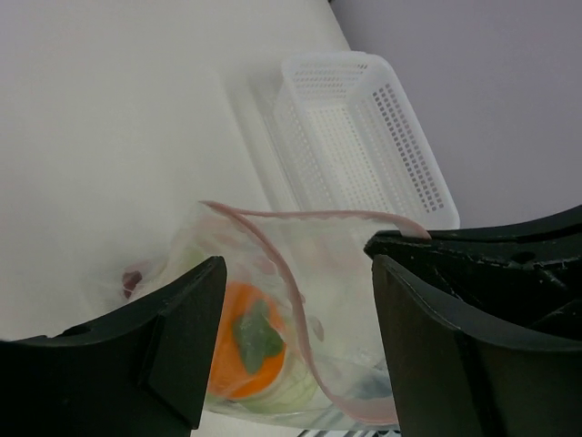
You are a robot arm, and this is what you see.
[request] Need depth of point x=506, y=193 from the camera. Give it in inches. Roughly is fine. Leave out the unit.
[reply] 26
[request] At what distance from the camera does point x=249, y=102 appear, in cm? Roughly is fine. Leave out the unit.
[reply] 58
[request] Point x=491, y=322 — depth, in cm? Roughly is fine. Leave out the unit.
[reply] 9
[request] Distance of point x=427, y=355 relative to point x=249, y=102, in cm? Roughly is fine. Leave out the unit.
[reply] 55
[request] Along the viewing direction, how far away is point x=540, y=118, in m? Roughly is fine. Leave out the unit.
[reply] 0.60
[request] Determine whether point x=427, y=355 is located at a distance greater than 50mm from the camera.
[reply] Yes
